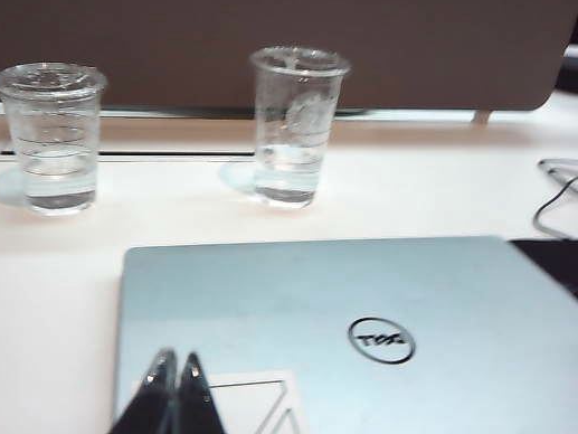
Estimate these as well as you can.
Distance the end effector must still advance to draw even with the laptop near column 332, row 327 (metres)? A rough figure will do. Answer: 0.17 metres.
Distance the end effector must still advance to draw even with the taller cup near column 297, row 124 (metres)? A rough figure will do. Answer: 0.37 metres.
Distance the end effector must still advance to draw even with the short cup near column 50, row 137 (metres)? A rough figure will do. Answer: 0.33 metres.
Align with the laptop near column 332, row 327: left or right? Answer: My answer: right.
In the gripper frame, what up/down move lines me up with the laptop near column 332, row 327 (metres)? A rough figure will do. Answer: It's 0.17 metres down.
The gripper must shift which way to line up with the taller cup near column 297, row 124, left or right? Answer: Right, that's it.
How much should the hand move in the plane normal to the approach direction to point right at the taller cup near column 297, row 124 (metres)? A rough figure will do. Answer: It's 0.07 metres right and 0.11 metres down.
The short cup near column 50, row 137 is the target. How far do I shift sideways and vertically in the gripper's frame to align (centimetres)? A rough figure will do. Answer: Go 15 centimetres left and 11 centimetres down.
